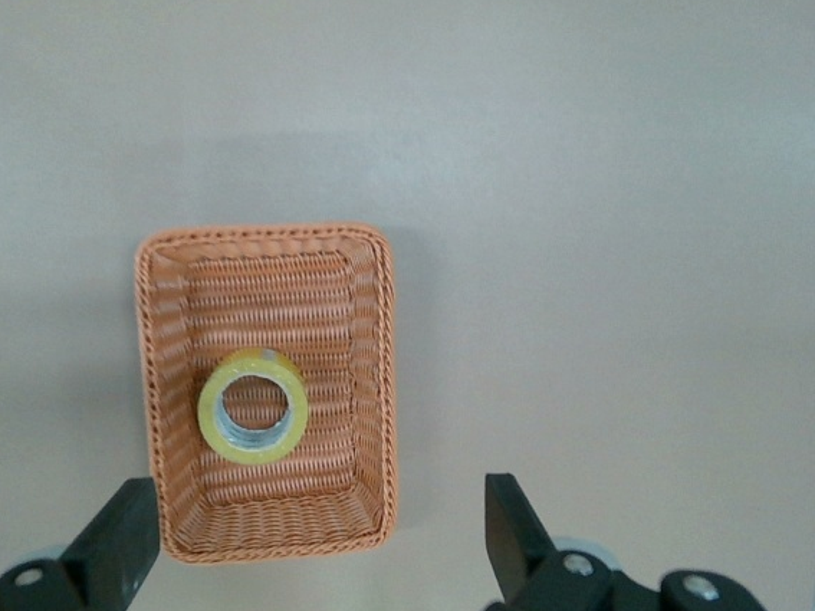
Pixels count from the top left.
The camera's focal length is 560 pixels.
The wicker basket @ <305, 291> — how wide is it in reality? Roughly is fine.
24 cm
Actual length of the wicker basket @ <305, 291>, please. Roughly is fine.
34 cm
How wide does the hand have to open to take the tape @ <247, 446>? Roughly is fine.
11 cm
